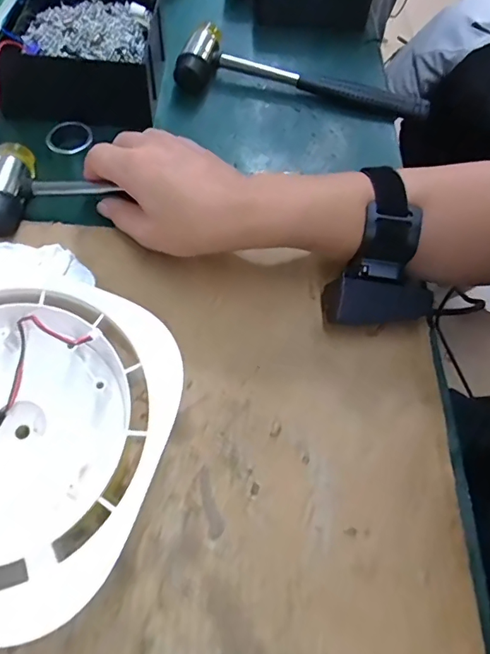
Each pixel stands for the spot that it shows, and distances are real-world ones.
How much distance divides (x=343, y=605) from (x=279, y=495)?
6.2 centimetres

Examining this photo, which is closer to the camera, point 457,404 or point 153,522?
point 153,522

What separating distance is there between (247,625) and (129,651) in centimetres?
6.0

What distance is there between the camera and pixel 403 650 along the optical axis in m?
0.281

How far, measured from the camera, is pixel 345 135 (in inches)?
17.46

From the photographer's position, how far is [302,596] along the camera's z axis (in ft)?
0.945

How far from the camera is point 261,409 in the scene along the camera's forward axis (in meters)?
0.324

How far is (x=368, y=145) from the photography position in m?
0.432

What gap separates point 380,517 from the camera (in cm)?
30.4

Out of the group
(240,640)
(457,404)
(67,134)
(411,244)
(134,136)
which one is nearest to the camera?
(240,640)

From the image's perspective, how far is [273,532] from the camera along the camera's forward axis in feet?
0.982

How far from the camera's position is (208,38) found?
0.441 meters

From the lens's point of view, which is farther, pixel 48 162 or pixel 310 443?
pixel 48 162

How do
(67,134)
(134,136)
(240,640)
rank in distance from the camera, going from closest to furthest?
(240,640), (134,136), (67,134)

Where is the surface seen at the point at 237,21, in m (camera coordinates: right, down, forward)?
(-0.009, -0.363, 0.511)

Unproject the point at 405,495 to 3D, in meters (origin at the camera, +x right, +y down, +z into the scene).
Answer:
(0.097, 0.096, 0.309)

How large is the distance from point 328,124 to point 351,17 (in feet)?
0.527

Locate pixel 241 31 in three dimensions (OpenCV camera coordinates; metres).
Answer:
(-0.004, -0.347, 0.507)

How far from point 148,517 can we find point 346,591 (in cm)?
11.6

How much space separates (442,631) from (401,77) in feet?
2.761

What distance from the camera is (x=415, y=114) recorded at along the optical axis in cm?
44.8

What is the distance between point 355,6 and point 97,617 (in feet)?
1.917
